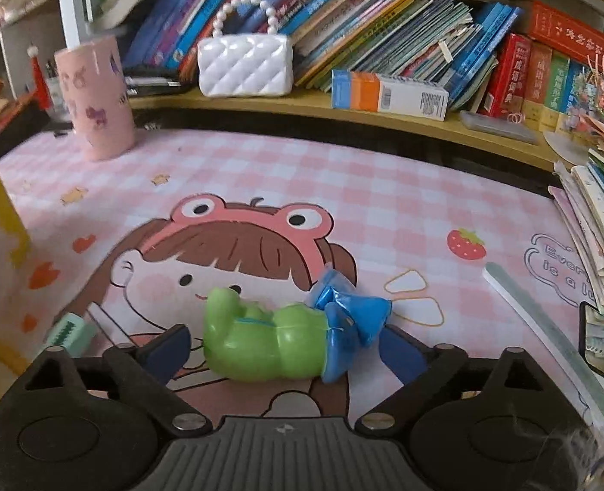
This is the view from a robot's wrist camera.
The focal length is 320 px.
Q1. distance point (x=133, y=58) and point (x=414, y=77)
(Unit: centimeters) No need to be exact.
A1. 46

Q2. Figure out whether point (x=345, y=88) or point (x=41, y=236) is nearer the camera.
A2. point (x=41, y=236)

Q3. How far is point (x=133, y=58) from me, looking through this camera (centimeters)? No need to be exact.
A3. 44

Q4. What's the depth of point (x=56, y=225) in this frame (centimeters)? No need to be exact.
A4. 26

